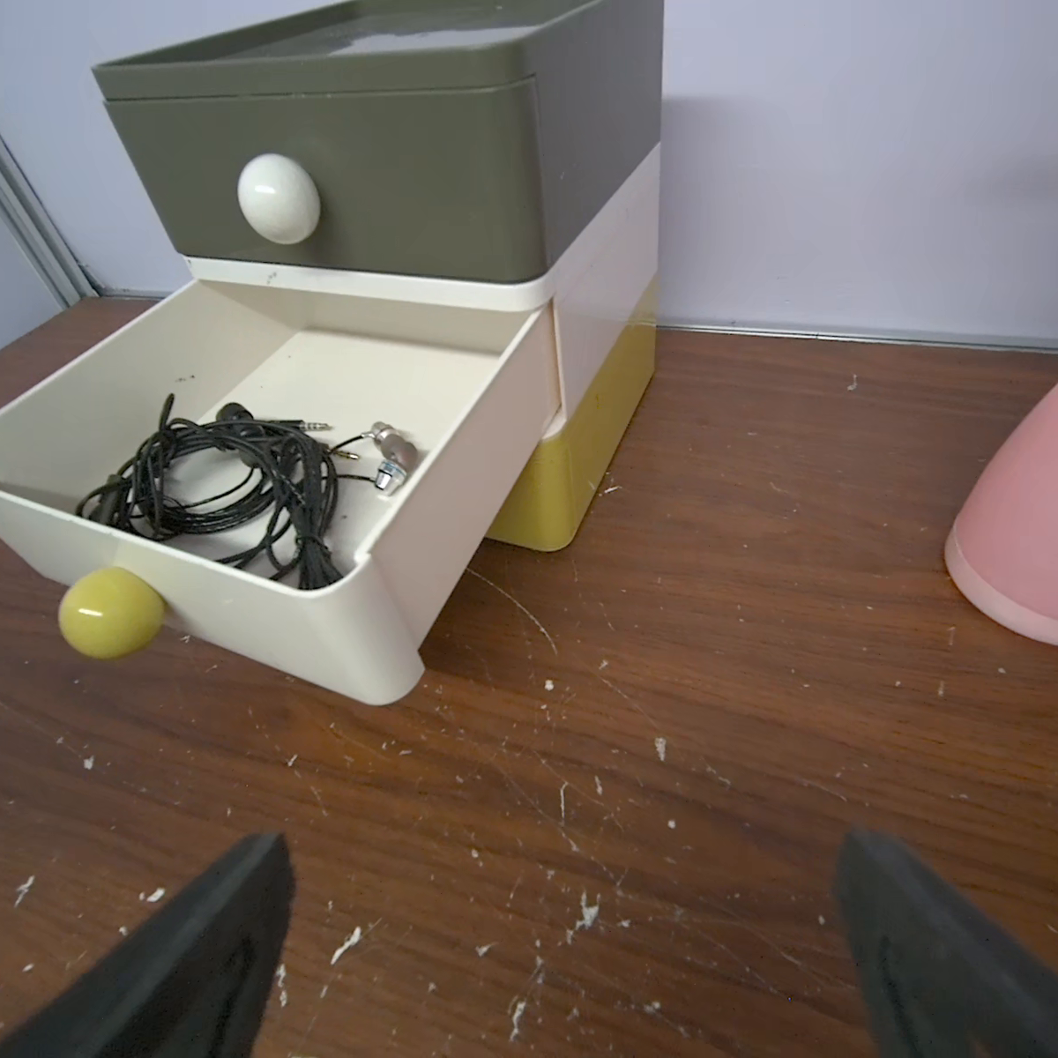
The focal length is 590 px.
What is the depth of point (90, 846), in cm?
25.7
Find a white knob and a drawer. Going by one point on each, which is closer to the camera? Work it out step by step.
White knob: at (274, 189), depth ≈ 22.6 cm
Drawer: at (345, 361), depth ≈ 33.2 cm
Depths: 22.6 < 33.2
Closer: white knob
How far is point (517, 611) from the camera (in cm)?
31.9
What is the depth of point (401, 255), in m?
0.242
